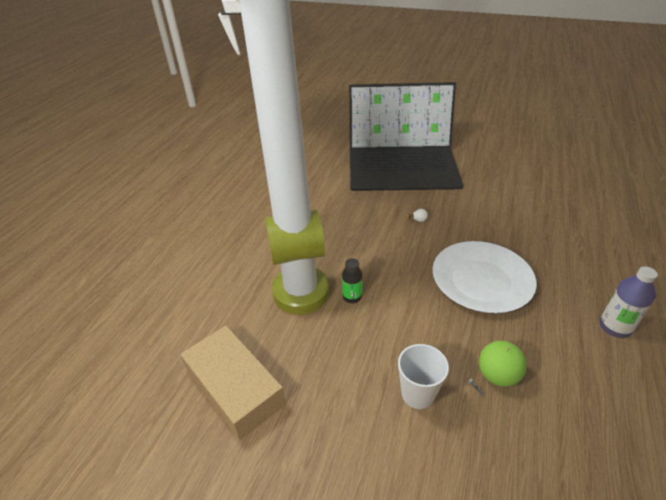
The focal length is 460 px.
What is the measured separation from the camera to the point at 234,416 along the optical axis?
77.1 centimetres

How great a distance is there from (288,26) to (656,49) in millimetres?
2189

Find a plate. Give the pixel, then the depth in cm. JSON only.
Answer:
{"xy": [484, 276], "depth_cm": 107.3}

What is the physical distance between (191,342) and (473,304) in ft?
1.996

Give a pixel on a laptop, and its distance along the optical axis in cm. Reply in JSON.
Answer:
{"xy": [402, 136], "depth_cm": 148.6}

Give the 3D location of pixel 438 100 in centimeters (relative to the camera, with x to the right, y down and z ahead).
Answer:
(33.0, -46.8, 143.9)

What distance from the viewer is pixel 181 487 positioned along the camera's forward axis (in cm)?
74.8

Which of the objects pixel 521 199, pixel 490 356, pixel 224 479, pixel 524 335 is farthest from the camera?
pixel 521 199

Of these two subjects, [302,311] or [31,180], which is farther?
[31,180]

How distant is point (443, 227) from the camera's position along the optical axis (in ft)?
3.994

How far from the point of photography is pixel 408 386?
2.577 feet

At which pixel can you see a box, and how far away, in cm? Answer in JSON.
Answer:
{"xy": [233, 381], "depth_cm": 82.1}

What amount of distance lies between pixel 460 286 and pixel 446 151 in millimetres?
596

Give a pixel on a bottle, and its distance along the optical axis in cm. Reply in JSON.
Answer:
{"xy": [629, 303], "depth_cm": 87.8}

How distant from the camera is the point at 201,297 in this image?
41.60 inches

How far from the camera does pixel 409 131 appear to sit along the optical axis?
1478 mm

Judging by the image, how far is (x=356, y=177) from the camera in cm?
138.4

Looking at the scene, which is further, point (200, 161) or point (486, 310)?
point (200, 161)

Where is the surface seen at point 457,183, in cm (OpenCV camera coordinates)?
(36.5, -19.4, 134.5)

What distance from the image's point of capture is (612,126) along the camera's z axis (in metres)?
1.598

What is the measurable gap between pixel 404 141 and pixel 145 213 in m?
0.827
